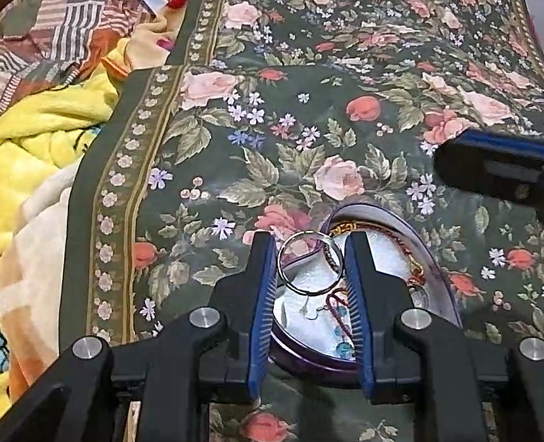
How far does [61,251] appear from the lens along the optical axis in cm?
24.3

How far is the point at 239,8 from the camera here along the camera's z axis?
483 mm

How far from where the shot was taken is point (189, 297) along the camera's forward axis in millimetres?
213

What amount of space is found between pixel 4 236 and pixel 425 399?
1.065ft

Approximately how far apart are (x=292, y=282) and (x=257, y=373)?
0.119 m

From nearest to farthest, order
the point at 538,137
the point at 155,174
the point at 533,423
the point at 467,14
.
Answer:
the point at 533,423
the point at 155,174
the point at 538,137
the point at 467,14

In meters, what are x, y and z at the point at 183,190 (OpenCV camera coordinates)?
(-0.057, -0.018, 0.248)

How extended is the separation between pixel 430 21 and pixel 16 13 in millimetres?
981

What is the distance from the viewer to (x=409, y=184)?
0.857 feet

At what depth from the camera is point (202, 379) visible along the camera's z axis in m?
0.073

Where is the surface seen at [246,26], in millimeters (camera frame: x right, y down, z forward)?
(-39, -256, 473)

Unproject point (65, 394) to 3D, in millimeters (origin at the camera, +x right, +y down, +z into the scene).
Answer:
(-40, 35, 63)

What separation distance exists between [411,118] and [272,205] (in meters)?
0.133

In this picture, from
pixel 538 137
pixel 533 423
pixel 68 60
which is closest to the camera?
pixel 533 423

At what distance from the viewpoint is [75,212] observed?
0.246 m

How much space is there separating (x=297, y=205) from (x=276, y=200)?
0.014 m

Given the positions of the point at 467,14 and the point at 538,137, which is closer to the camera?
the point at 538,137

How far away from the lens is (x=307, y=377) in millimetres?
182

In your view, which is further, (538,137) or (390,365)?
(538,137)

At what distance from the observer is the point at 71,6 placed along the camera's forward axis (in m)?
0.750

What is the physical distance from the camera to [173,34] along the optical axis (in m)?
0.520

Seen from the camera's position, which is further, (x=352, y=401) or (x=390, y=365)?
(x=352, y=401)

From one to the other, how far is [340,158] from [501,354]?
8.40 inches
